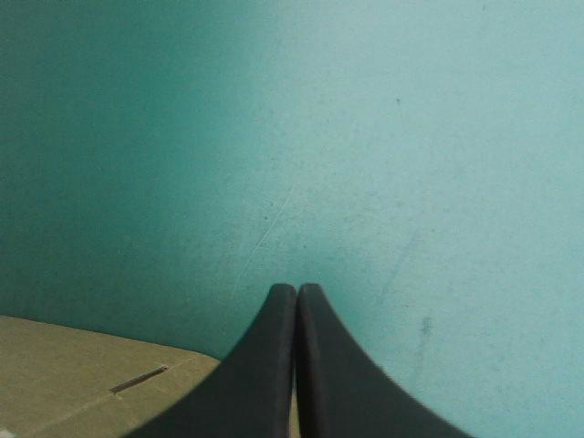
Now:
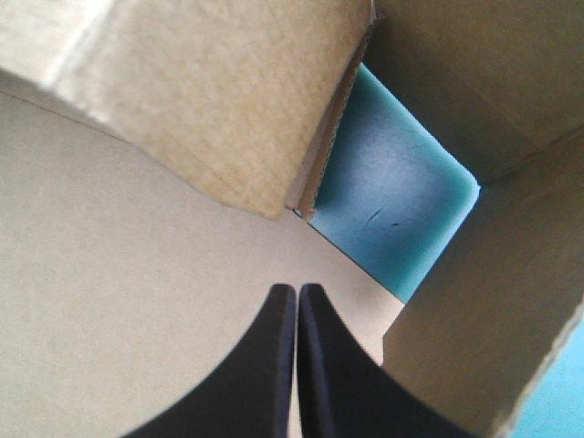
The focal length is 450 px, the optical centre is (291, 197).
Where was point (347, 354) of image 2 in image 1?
on the gripper
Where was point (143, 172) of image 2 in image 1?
out of view
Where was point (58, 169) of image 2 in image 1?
out of view
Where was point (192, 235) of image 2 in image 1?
out of view
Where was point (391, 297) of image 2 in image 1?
out of view
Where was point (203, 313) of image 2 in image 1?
out of view
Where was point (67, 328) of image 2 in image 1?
out of view
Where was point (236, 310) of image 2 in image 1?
out of view
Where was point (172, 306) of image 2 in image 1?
out of view
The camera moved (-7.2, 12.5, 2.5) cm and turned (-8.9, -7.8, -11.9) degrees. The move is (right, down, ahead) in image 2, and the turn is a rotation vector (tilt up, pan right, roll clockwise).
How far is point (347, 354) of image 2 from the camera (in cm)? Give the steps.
Match in image 1: it moves with the camera, so can't triangulate
Depth by eye ≈ 8.4 cm
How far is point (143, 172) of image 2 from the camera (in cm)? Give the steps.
Match in image 1: out of view, so can't triangulate
Depth by eye ≈ 29.5 cm
